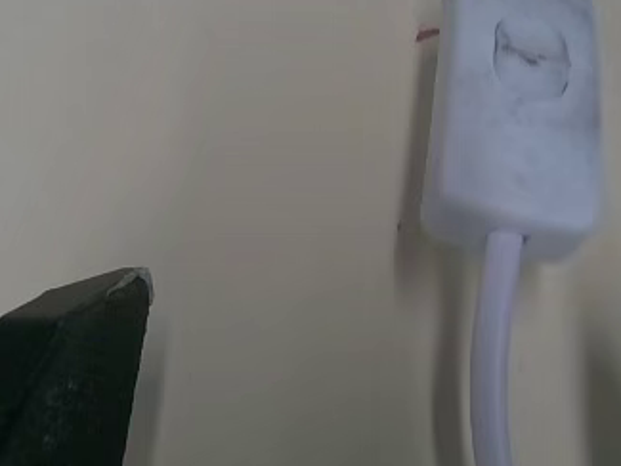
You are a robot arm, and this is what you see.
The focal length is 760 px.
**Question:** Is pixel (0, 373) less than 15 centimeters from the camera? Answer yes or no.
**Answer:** yes

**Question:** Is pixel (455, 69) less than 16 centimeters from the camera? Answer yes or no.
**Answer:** yes

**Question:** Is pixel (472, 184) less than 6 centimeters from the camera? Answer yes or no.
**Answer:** no

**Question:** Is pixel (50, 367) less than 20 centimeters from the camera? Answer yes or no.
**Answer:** yes

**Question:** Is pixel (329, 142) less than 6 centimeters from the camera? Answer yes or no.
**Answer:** no

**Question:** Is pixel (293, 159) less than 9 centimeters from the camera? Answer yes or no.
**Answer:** no

